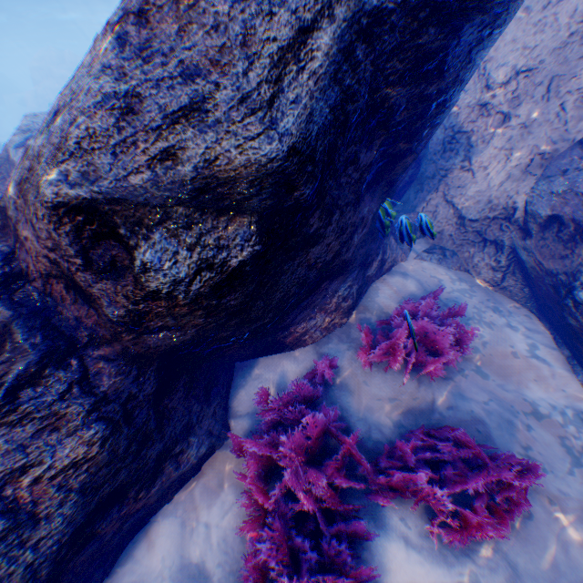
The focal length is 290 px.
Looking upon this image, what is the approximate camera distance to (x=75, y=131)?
5.96ft

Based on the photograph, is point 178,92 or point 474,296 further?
point 474,296

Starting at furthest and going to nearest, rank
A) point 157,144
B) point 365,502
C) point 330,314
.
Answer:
1. point 330,314
2. point 365,502
3. point 157,144

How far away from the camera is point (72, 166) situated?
180cm

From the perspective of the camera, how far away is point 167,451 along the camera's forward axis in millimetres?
3070

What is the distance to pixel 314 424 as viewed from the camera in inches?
112

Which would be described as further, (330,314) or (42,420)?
(330,314)

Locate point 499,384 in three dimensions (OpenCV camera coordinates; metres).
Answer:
(2.75, 1.23, 3.86)

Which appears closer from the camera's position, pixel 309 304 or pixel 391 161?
pixel 391 161

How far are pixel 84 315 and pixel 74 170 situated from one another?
4.18ft

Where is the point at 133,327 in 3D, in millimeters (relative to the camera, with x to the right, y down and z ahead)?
(-1254, 285, 2312)

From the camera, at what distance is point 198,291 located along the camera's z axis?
6.28ft

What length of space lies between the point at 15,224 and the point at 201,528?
3.40 m

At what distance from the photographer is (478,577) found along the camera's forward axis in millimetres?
2402

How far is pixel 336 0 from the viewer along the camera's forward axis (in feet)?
5.44

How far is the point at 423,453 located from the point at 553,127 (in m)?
5.02

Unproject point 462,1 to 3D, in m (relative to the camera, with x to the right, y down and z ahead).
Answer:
(1.21, -2.05, 2.06)

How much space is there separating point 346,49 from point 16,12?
46771 millimetres

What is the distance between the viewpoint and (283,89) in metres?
1.70

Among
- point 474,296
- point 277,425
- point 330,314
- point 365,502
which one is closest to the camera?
point 365,502

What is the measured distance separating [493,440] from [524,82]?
5.18 m

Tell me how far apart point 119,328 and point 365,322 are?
3153mm

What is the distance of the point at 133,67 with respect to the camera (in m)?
1.82
